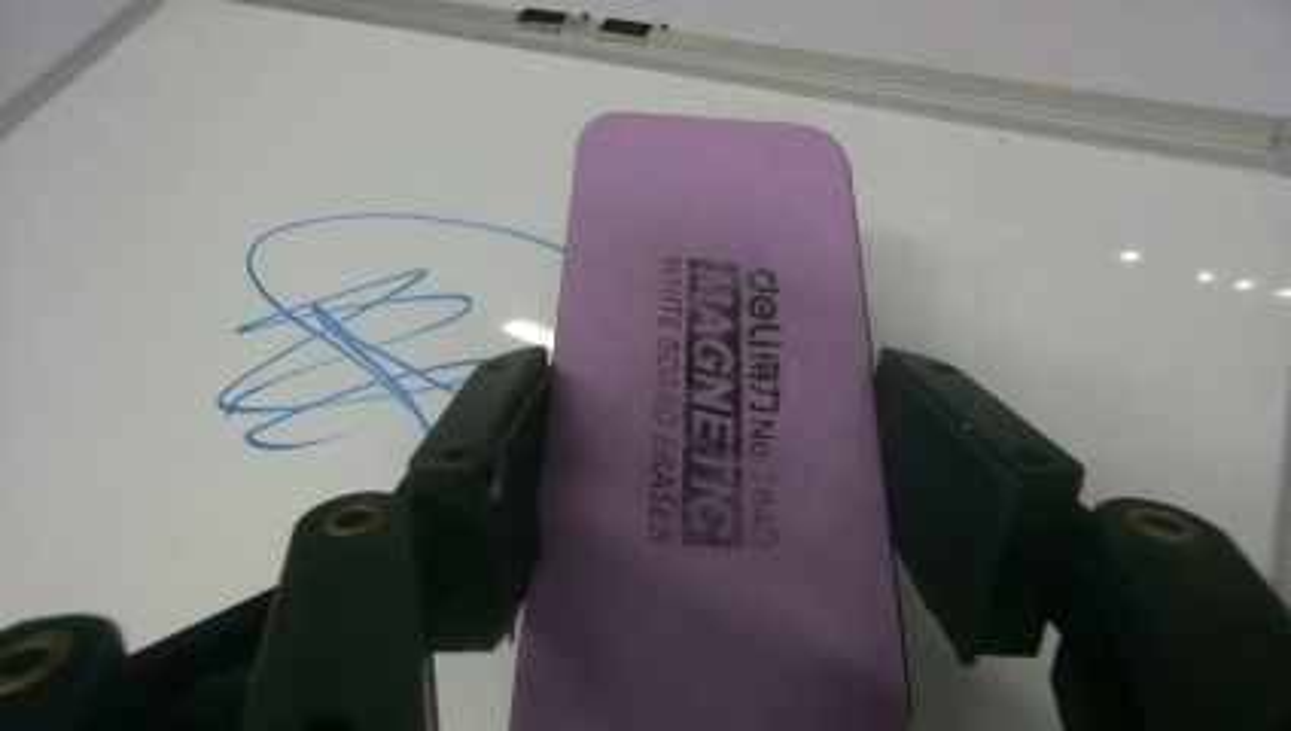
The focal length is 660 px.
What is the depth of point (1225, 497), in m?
0.12
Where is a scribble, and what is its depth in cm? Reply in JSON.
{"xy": [357, 360], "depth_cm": 17.8}
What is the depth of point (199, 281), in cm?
20.6
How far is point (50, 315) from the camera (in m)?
0.21
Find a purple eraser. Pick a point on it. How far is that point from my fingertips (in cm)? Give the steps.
Where the fingertips would meet: pixel (696, 403), depth ≈ 11.2 cm
Purple eraser: pixel (714, 619), depth ≈ 7.8 cm
Forward = object depth - fingertip depth = 7.8 - 11.2 = -3.4 cm
Right of the fingertips ≈ -0.1 cm
Down from the fingertips ≈ 2.4 cm
Total distance = √(forward² + right² + down²) = √((-3.4)² + (-0.1)² + 2.4²) = 4.2 cm
